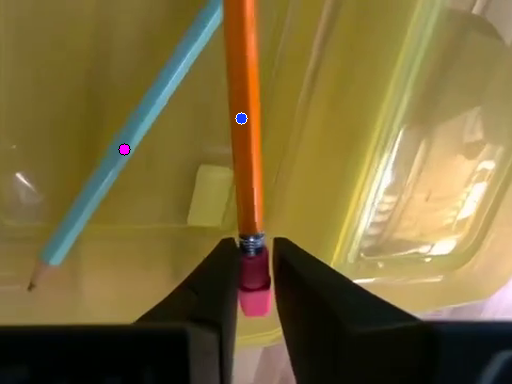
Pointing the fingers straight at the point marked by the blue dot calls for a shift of 0.7 centimetres to the left and 4.2 centimetres up.
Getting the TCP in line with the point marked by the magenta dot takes 4.3 centimetres to the left and 3.0 centimetres up.
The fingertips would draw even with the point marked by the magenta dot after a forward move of 1.1 centimetres.
